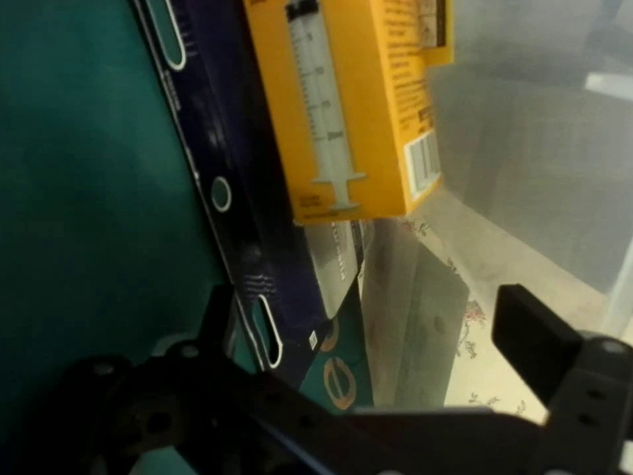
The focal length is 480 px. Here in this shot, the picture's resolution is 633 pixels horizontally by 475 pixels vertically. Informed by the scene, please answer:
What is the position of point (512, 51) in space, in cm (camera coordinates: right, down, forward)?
(6.7, -6.4, 17.2)

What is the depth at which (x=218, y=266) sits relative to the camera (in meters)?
0.170

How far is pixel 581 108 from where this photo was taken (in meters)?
0.150

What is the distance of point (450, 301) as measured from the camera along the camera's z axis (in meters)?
0.229

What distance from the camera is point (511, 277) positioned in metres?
0.189

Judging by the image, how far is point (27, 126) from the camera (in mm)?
105

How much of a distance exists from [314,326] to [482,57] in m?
0.132

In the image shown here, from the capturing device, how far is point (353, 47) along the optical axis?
14.3 cm

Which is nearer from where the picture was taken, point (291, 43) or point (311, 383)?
point (291, 43)

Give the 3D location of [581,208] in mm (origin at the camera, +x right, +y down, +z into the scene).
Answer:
(81, -9, 155)

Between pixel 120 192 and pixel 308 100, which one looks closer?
pixel 120 192

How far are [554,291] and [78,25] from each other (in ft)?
0.545

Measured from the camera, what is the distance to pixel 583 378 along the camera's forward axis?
0.101 metres

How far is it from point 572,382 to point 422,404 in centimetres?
17.3

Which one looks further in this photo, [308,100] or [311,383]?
[311,383]

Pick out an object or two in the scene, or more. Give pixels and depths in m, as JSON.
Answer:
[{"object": "packet", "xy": [258, 211], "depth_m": 0.181}]

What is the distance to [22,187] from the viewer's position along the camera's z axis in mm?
103

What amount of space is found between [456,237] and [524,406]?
72mm
